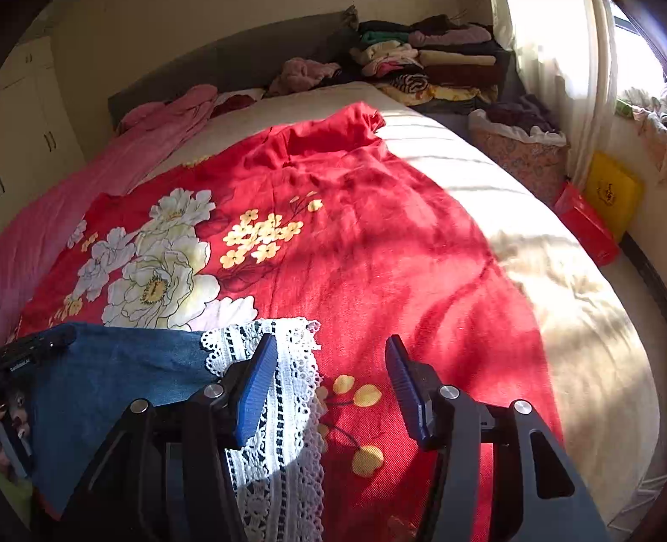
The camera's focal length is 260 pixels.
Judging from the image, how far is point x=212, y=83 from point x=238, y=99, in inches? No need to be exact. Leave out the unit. 17
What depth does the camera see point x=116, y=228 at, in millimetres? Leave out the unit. 342
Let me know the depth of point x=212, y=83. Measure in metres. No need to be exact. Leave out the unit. 1.40
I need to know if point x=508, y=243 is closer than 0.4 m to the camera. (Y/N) Y
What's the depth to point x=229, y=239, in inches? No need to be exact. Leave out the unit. 11
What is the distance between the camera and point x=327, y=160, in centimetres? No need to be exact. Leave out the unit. 37
